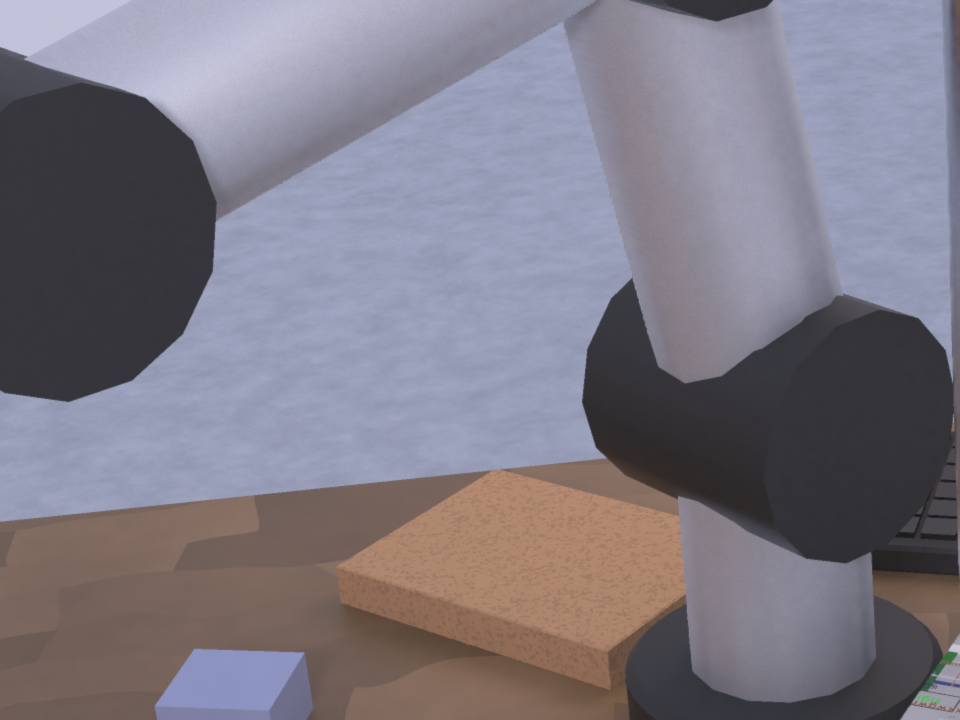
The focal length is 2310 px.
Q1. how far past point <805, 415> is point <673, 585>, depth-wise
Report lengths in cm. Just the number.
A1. 20

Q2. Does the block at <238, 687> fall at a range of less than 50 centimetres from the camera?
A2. No

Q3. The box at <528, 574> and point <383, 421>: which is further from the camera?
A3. point <383, 421>

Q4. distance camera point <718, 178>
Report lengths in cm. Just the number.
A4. 81

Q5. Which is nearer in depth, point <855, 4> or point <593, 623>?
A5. point <593, 623>

